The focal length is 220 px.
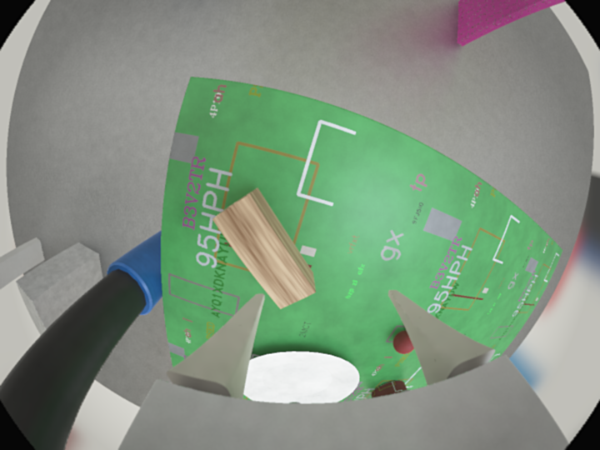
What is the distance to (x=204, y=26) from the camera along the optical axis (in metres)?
0.812

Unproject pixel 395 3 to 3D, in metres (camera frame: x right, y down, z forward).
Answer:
(0.615, -1.426, 0.759)

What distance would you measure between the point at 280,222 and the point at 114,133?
1574 mm

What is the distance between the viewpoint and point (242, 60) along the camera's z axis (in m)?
0.911

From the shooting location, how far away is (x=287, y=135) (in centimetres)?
19.5

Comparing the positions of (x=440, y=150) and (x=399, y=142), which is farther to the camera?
(x=440, y=150)

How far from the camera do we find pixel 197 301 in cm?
25.2

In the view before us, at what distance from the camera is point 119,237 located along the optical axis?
120.9 centimetres

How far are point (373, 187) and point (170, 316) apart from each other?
0.325 metres

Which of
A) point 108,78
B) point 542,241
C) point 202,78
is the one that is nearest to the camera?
point 202,78

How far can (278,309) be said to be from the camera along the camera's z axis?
255mm

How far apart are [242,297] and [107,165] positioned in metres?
1.592

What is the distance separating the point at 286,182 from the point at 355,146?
7.7 cm

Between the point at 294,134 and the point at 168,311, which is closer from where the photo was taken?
the point at 294,134

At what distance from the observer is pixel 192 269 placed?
9.34 inches

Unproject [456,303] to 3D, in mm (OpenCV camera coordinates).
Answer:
(251, 126, 267)

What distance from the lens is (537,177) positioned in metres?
1.099
